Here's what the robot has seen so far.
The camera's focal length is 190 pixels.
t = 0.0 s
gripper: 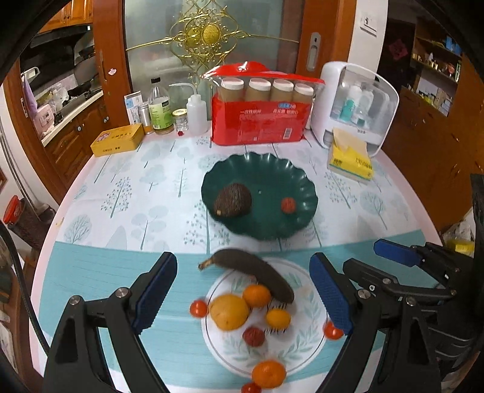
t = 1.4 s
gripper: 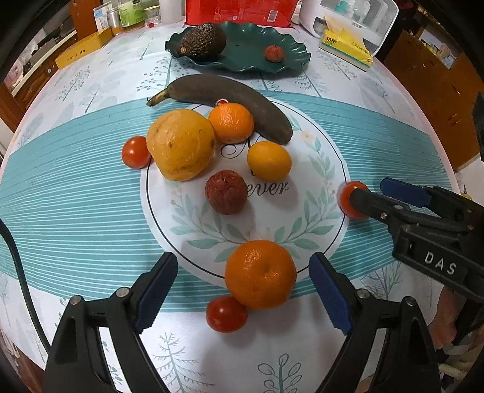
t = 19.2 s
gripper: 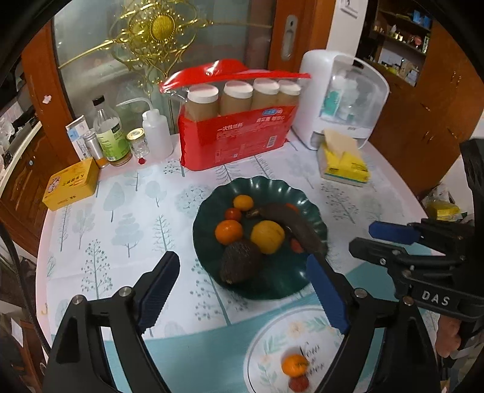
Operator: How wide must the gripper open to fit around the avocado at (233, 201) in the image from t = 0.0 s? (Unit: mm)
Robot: Maybe 65 mm.
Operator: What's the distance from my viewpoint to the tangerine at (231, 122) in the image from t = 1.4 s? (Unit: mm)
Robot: Depth: 138 mm.
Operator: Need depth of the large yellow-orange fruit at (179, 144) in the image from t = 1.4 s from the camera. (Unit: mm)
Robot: The camera is 113 mm from the large yellow-orange fruit at (179, 144) in the image from t = 1.4 s.
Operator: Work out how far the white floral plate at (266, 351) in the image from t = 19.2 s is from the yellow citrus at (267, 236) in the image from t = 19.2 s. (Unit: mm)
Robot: About 186 mm.
